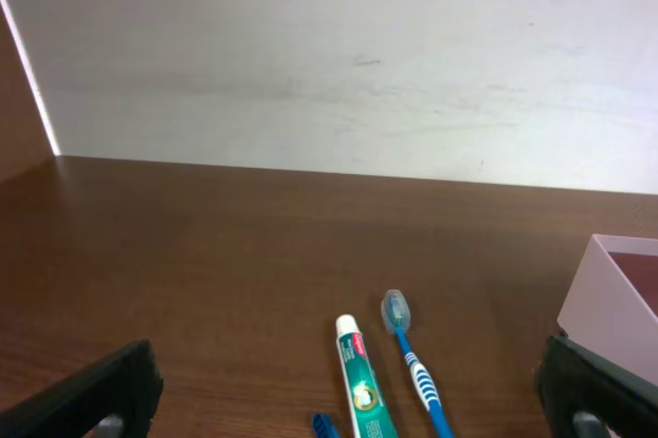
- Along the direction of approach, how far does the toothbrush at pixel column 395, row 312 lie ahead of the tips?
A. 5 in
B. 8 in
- B
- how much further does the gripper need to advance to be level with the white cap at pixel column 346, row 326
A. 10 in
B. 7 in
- B
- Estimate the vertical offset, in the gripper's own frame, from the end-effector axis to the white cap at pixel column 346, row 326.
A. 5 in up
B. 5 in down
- B
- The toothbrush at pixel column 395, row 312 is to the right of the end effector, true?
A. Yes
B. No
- A
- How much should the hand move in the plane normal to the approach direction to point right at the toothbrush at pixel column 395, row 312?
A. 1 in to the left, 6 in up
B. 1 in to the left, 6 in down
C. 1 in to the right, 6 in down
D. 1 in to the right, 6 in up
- C
